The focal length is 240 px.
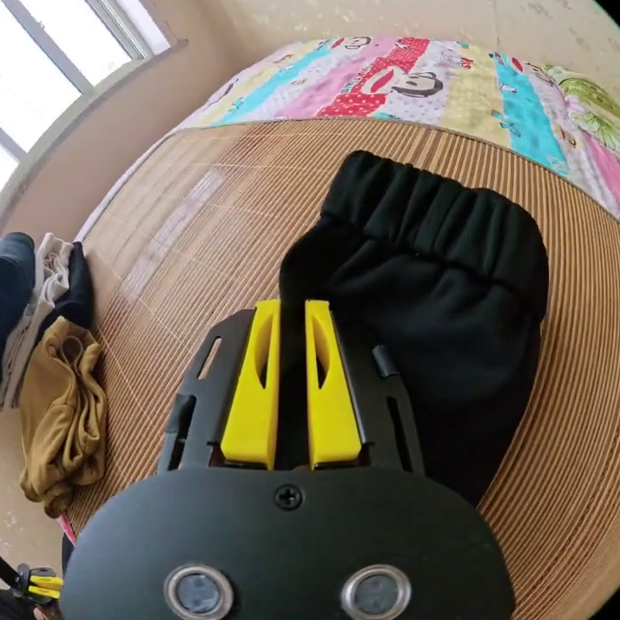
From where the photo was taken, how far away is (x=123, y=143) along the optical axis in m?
0.706

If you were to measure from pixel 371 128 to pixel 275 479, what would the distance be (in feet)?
1.222

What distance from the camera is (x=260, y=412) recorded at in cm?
6.9

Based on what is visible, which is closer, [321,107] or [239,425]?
[239,425]

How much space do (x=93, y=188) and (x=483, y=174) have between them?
4.120 ft

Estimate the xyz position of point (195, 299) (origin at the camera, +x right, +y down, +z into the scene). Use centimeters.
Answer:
(-11.6, -1.1, 23.1)

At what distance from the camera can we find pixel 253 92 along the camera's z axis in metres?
0.489

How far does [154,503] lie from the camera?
3.7 cm

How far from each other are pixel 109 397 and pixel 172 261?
186 millimetres

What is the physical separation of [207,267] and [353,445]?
236mm

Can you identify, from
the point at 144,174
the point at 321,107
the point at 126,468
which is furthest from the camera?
the point at 144,174

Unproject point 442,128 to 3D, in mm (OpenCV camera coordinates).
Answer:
(177, -233, 241)

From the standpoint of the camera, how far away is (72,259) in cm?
32.3

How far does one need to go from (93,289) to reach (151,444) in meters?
0.322

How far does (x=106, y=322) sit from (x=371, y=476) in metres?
0.381

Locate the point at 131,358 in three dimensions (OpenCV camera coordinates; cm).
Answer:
(-20.4, 5.6, 23.1)

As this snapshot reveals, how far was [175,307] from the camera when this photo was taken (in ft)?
0.777

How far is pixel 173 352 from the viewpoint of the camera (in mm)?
214

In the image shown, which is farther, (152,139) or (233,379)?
(152,139)

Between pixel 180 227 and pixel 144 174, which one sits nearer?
pixel 180 227

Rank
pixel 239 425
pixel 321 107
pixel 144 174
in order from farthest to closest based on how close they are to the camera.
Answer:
pixel 144 174
pixel 321 107
pixel 239 425

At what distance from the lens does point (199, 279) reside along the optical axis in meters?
0.242

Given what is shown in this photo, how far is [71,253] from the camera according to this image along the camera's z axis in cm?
33.0
